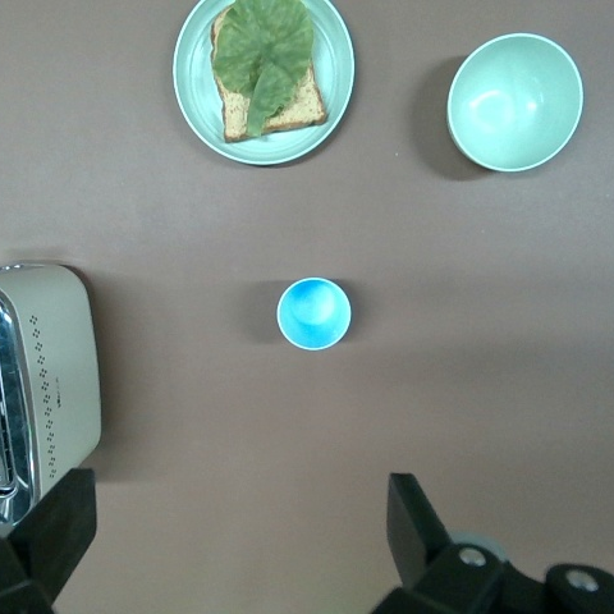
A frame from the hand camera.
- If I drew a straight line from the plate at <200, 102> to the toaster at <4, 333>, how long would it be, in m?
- Looks like 0.323 meters.
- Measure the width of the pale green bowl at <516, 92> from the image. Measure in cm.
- Around 13.4 centimeters, I'd say.
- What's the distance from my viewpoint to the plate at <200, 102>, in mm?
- About 560 millimeters.
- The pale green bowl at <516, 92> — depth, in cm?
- 54.0 centimeters or so.
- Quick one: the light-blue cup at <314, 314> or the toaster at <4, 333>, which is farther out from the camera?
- That would be the light-blue cup.
